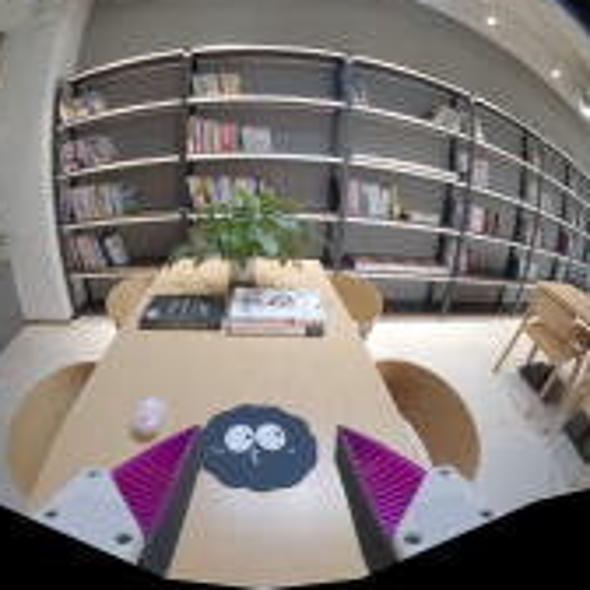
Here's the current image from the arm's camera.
Prompt: How far away from the viewer does point <215, 493> sit? Answer in m. Digits only.
Response: 0.40

Prompt: I need to know: is the dark mouse at <258, 451> nearer the camera than the wooden table at <187, 370> is? Return a boolean.
Response: True

Prompt: How far is the dark mouse at <258, 451> to the wooden table at <187, 370>? Answer in m. Digits only.
Response: 0.28

Prompt: point <43, 163> further from lens than point <114, 156>
Return a boolean.
Response: False

